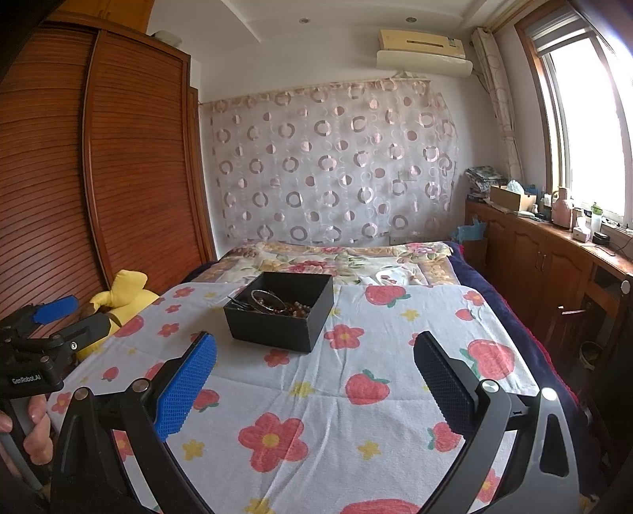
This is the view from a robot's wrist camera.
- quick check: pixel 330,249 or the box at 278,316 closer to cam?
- The closer one is the box at 278,316.
